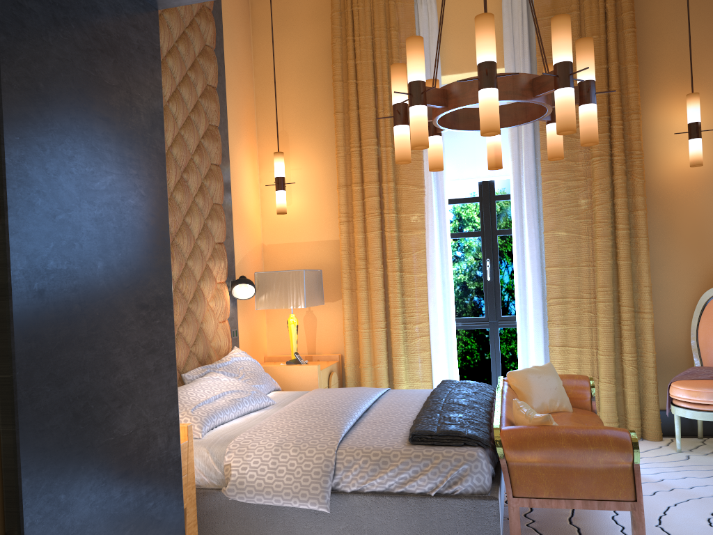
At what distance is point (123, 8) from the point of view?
1571 millimetres

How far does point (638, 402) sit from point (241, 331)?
3137 mm

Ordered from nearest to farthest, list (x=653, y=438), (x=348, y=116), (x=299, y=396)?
(x=299, y=396), (x=653, y=438), (x=348, y=116)

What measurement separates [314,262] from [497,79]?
285 centimetres

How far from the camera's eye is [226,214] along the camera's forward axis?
15.7 feet

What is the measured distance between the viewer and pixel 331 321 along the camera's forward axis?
5448mm

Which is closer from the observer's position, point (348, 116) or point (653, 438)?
point (653, 438)

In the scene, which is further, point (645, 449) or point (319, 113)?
point (319, 113)

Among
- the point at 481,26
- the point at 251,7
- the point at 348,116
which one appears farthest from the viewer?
the point at 251,7

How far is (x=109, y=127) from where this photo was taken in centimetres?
149

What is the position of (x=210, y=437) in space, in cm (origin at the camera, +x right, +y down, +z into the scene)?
(-77, 83, 327)

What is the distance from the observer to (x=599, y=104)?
4.68 meters

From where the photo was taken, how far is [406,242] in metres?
5.12

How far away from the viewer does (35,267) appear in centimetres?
123

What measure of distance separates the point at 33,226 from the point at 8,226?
61mm

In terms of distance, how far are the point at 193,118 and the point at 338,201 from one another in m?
1.42

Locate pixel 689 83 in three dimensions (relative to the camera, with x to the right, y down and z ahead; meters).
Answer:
(2.55, -1.51, 4.73)

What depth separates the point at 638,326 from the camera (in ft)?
15.4

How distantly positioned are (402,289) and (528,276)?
3.34 ft

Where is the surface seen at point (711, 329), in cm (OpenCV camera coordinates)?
(260, 36, 453)

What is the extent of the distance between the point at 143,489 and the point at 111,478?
0.46 feet

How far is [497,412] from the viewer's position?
3.16m
